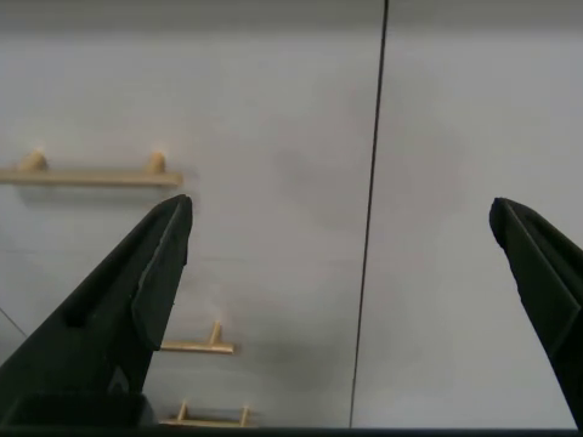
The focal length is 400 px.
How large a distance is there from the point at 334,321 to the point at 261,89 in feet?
0.927

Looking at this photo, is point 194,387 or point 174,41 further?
point 194,387

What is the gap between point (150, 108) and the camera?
26.0 centimetres

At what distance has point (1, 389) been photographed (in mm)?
66

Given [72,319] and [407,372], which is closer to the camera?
[72,319]

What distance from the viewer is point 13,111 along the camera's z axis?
0.268 meters

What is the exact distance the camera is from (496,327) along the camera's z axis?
435 mm

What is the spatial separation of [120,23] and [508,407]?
0.720 meters

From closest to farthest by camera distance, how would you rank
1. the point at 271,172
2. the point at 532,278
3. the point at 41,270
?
the point at 532,278 → the point at 271,172 → the point at 41,270

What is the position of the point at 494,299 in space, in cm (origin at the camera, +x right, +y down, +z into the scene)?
(20.8, 8.3, 39.6)

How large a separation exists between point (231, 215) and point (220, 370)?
0.306 m

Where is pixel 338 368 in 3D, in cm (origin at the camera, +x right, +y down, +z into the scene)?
(6.2, 19.8, 52.4)

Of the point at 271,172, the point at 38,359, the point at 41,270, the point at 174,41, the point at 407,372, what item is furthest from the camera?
the point at 407,372

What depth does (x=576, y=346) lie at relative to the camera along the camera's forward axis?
3.19 inches

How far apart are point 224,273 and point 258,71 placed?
213mm

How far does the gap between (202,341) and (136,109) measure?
31.6 cm

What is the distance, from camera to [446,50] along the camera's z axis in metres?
0.219

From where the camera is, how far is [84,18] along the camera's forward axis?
0.220m

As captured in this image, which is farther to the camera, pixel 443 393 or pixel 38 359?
pixel 443 393

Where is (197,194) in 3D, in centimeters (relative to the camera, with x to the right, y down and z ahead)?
(-7.3, -1.9, 31.5)

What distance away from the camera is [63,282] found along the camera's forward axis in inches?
16.32

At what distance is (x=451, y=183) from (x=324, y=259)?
13.2 centimetres

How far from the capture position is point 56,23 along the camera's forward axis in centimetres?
22.3
